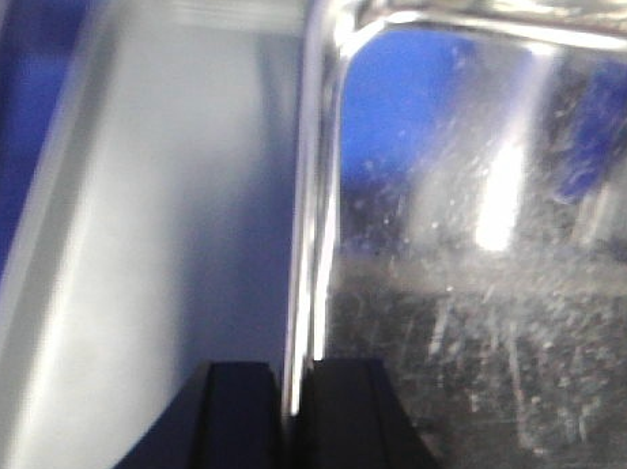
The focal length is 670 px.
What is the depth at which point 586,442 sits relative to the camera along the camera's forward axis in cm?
15.9

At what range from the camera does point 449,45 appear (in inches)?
6.18

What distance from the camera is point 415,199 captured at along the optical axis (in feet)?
0.54

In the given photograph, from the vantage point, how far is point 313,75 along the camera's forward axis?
0.16m

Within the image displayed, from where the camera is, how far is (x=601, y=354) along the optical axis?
0.17 m

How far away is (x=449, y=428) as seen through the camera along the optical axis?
0.514ft

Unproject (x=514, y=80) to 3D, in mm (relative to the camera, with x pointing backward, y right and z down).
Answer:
(-159, 47, -36)

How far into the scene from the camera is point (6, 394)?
0.21 metres

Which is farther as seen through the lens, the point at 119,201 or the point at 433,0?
the point at 119,201

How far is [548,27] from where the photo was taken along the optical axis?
157 mm

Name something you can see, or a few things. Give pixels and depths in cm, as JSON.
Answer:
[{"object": "shiny silver tray", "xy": [512, 265], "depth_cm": 17.0}]

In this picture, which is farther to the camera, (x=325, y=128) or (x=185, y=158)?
(x=185, y=158)

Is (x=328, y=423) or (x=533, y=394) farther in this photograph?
(x=533, y=394)

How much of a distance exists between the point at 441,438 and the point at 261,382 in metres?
0.07

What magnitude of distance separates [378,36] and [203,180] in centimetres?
11.8

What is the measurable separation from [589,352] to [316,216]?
0.07 metres

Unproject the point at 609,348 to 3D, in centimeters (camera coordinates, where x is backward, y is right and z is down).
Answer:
(-16.7, 7.0, 2.7)

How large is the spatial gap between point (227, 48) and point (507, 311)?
0.19 m
